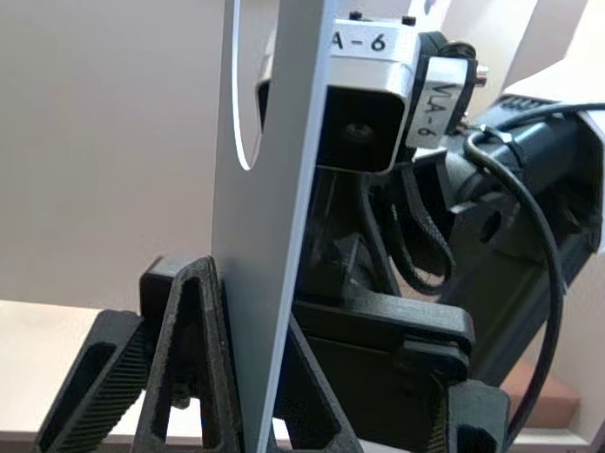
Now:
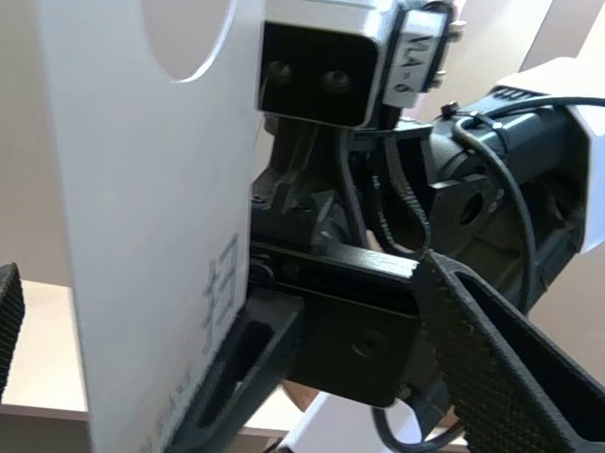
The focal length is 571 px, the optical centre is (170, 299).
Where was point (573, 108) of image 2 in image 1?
[584, 114]
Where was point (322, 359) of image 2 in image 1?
[360, 408]
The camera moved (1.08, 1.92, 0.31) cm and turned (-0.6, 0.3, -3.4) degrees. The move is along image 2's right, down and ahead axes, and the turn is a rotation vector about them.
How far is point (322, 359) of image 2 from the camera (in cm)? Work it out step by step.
Same point in image 1: (360, 408)
Lens distortion: small
With the camera's turn undone = (360, 408) rotated by (0.6, -0.3, 3.4) degrees = (350, 413)
Shift in y = 413 - 359 = 54 px
Pixels from centre = 413 - 299 = 114 px
Depth = (focal length × move down - pixels from centre × move ahead) / shift = (571 × 1.92 - 114 × 0.31) / 54 = (1096.32 - 35.34) / 54 = 1060.98 / 54 = 19.6 cm
